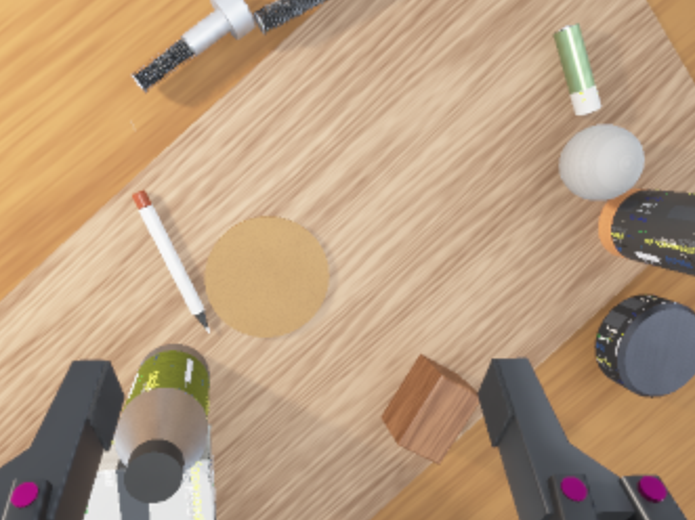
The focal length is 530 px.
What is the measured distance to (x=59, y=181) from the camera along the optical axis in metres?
0.351

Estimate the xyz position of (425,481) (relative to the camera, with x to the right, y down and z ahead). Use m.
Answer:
(0.067, 0.196, 0.469)

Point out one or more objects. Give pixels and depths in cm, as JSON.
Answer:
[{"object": "pen", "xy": [171, 256], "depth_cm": 36.7}, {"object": "coaster", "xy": [267, 277], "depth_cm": 39.2}, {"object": "bottle", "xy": [164, 422], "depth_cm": 29.1}, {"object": "ball", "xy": [601, 162], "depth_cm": 38.6}, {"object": "block", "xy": [429, 409], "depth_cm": 39.8}, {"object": "bolt", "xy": [202, 36], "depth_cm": 33.5}]

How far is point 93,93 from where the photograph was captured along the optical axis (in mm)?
346

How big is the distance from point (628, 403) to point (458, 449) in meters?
0.169

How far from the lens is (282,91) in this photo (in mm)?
372

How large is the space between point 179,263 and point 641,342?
0.376m

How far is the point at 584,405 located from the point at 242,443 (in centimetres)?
30.9

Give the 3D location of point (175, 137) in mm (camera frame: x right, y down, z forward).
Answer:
(-122, -87, 364)

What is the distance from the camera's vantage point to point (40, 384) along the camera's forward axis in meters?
0.372

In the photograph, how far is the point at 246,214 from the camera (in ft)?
1.258

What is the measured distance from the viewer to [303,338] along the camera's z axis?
1.355 ft

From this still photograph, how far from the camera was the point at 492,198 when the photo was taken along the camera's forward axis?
1.402 feet

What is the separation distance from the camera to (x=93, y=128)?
0.350 m
